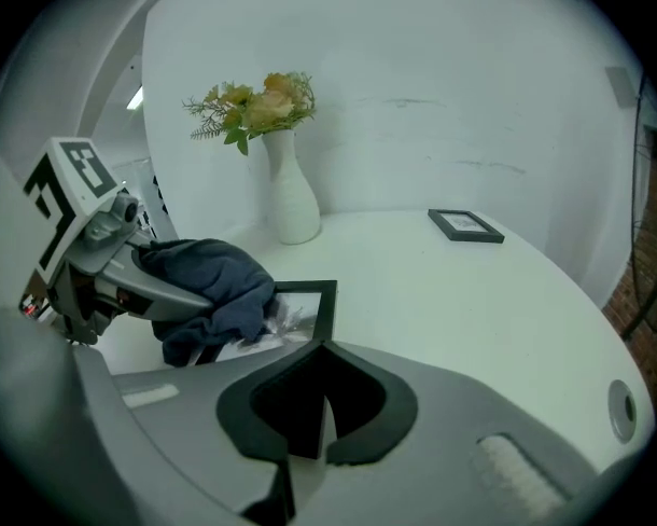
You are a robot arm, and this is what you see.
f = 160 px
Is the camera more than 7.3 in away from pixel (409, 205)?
yes

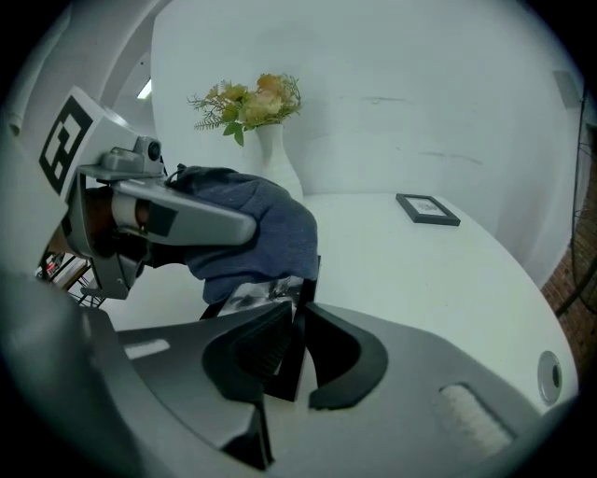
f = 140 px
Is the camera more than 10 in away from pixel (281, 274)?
no

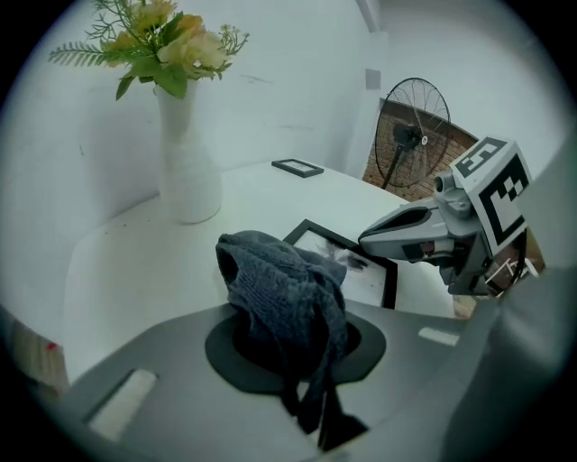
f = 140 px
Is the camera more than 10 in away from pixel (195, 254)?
no

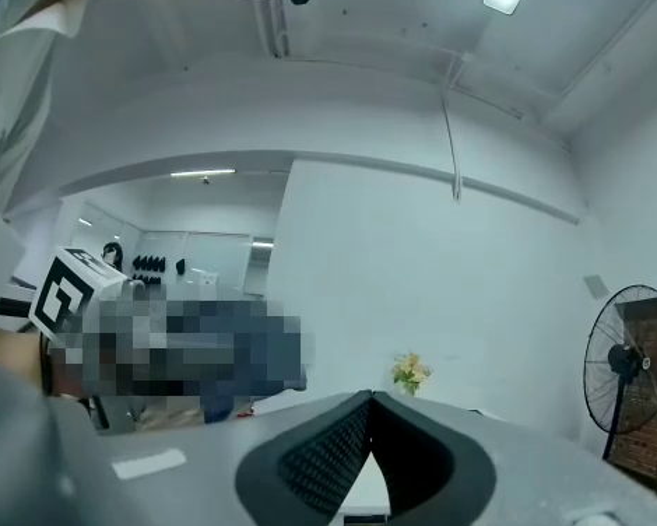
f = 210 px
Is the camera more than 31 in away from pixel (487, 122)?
yes

